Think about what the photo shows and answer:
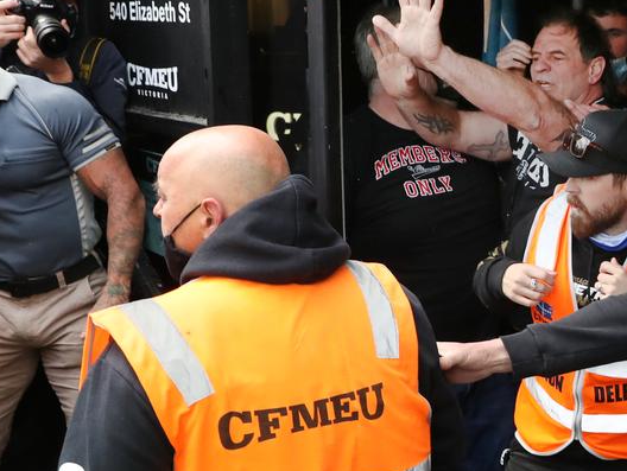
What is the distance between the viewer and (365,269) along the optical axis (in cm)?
216

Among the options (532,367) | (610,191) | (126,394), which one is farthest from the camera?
(610,191)

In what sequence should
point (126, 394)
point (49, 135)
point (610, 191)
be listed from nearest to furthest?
point (126, 394), point (610, 191), point (49, 135)

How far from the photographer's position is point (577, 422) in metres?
3.07

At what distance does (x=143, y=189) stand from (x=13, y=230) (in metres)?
0.82

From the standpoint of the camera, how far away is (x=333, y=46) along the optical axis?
3275 millimetres

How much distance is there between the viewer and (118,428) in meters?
1.83

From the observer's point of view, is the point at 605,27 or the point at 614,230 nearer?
the point at 614,230

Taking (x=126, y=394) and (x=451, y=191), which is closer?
(x=126, y=394)

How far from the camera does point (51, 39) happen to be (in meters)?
4.14

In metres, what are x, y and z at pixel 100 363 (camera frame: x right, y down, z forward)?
(-0.38, 0.23, 1.90)

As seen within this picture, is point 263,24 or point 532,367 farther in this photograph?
point 263,24

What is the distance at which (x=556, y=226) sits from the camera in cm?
321

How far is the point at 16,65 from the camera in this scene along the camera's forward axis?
4.43 m

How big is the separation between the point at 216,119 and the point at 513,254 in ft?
3.56

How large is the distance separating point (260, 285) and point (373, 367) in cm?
27

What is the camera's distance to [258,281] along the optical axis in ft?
6.50

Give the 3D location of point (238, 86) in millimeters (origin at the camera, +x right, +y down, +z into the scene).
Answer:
(-252, -500, 3542)

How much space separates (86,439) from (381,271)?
0.69 metres

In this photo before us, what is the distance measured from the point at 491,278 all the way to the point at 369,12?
129cm

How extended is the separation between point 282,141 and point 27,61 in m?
1.48

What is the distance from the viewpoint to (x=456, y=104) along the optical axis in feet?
13.7

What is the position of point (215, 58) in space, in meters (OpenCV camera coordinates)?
(-0.33, -0.59, 3.52)
